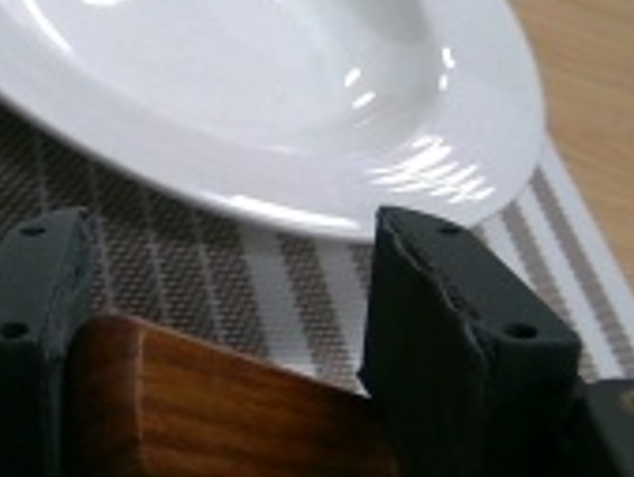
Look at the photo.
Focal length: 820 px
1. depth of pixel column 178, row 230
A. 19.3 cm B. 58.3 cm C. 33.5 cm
A.
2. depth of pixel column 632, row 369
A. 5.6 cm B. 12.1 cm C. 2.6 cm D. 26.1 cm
D.
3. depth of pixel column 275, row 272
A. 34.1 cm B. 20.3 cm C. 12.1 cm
B.
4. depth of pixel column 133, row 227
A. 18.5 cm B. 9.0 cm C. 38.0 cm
A.
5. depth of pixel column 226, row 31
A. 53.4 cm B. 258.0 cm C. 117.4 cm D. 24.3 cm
D.
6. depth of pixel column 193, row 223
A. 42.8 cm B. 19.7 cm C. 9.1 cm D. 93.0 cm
B.
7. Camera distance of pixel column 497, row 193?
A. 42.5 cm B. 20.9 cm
B.
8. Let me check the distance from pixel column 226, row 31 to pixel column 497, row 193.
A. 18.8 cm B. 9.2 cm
B.
